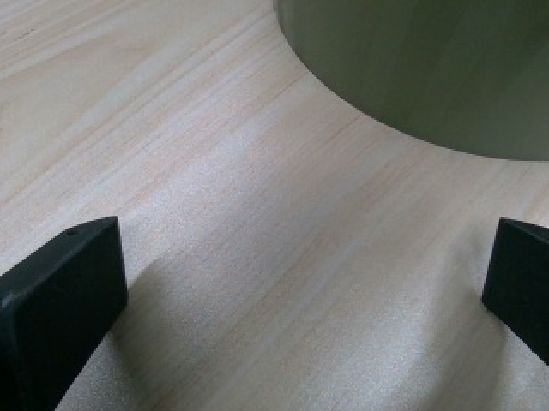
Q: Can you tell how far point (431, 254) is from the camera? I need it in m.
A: 0.103 m
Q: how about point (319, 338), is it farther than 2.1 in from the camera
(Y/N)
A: Y
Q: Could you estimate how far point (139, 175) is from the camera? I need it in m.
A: 0.114 m
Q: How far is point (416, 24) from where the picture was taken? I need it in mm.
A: 88 mm
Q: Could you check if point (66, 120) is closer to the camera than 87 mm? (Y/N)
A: N
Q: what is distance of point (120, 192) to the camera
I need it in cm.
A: 11.1 cm
